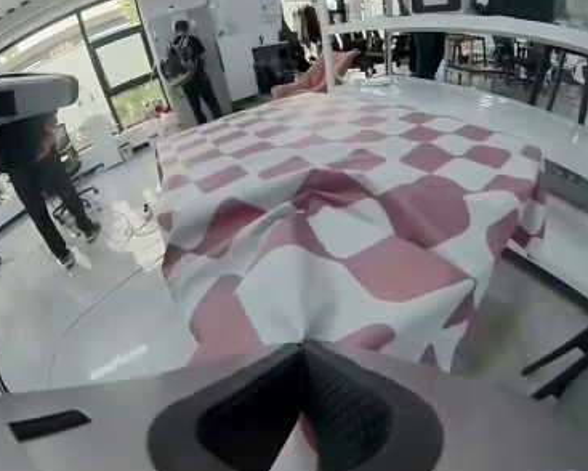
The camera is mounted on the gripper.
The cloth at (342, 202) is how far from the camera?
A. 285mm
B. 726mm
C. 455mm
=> A. 285mm
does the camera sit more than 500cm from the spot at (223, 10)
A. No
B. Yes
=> A. No
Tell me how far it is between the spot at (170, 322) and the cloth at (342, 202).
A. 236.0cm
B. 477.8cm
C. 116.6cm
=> C. 116.6cm
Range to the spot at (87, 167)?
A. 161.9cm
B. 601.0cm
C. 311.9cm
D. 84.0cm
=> C. 311.9cm
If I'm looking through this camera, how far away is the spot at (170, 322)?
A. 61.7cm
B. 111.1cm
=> B. 111.1cm
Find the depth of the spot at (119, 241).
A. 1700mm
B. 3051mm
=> A. 1700mm
